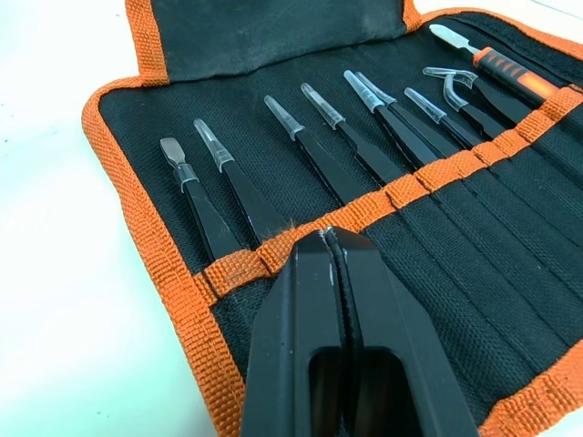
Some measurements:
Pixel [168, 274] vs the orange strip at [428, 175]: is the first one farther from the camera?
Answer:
No.
